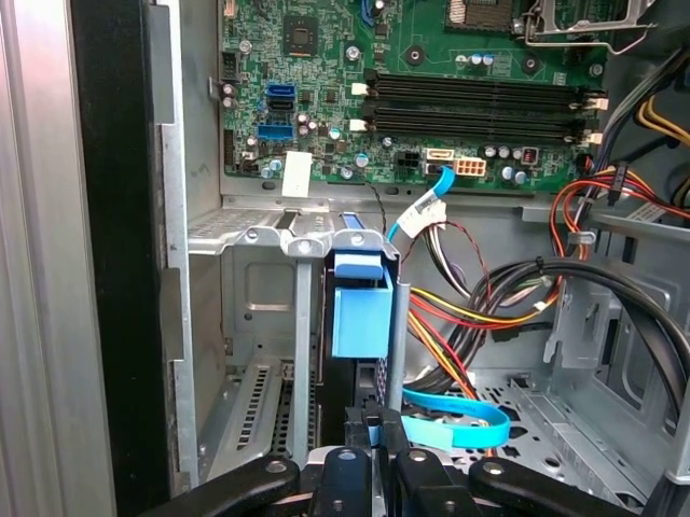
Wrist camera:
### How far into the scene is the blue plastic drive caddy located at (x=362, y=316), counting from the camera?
15.4 cm

